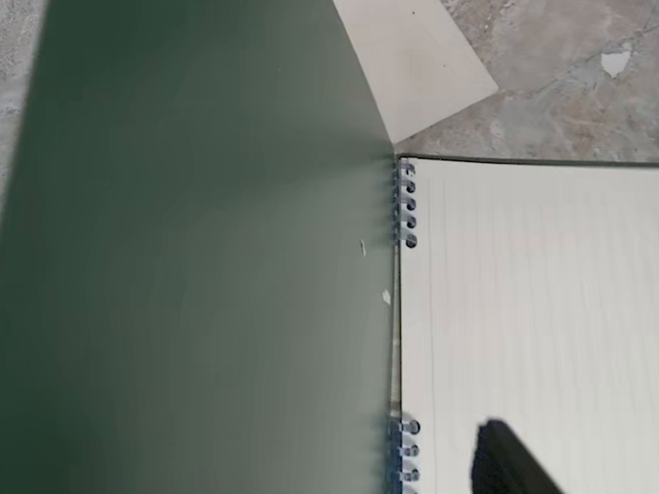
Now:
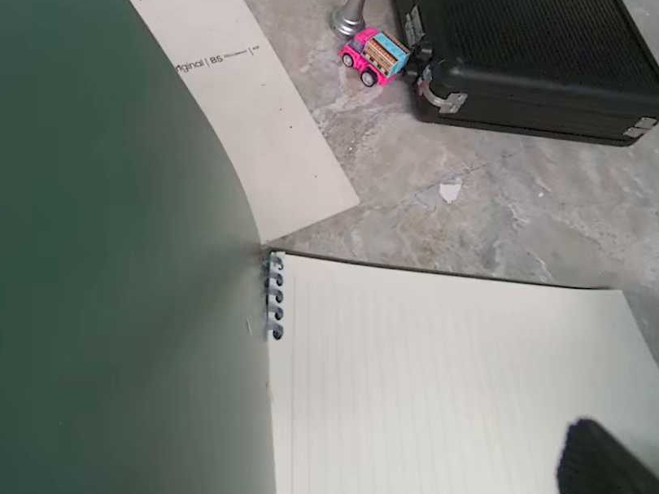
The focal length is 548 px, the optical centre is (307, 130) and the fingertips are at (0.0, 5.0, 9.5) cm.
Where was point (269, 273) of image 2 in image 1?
[400, 179]
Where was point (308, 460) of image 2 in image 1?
[446, 376]
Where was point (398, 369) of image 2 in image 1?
[551, 274]
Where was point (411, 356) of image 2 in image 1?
[567, 259]
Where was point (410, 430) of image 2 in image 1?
[567, 340]
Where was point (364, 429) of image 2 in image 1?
[513, 339]
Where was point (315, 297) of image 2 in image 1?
[450, 202]
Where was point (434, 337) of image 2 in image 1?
[595, 236]
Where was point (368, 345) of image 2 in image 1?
[514, 249]
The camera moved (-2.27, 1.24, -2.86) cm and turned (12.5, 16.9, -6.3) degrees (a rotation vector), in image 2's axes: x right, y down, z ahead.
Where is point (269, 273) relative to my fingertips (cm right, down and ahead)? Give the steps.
Same point in image 1: (400, 179)
Lens distortion: small
With the camera's turn undone = (400, 179) rotated by (-12.5, -16.9, 6.3) degrees = (224, 305)
Shift in x = 224 − 269 = -45 px
Pixels from centre = 224 − 307 = -83 px
Depth = (focal length × move right − pixels from centre × move ahead) ÷ shift = (548 × (-2.27) − (-83) × (-2.86)) ÷ (-45) = (-1243.96 − 237.38) ÷ (-45) = -1481.34 ÷ (-45) = 32.9 cm
Right of the camera ≈ -2.3 cm
Down from the camera ≈ 8.0 cm
Offset = (right, down, depth) − fingertips = (-2.3, 8.0, 32.9) − (0.0, 5.0, 9.5) = (-2.3, 3.0, 23.4) cm
Between the fingers? no
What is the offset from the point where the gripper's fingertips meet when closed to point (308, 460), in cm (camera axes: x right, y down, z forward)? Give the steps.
Same point in image 1: (446, 376)
Lens distortion: small, but non-square pixels can throw off triangulation
Estimated depth ≈ 28.5 cm
Right of the camera ≈ 0.1 cm
Down from the camera ≈ 16.0 cm
Offset = (right, down, depth) − fingertips = (0.1, 16.0, 28.5) − (0.0, 5.0, 9.5) = (0.1, 11.0, 19.0) cm
Between the fingers? no
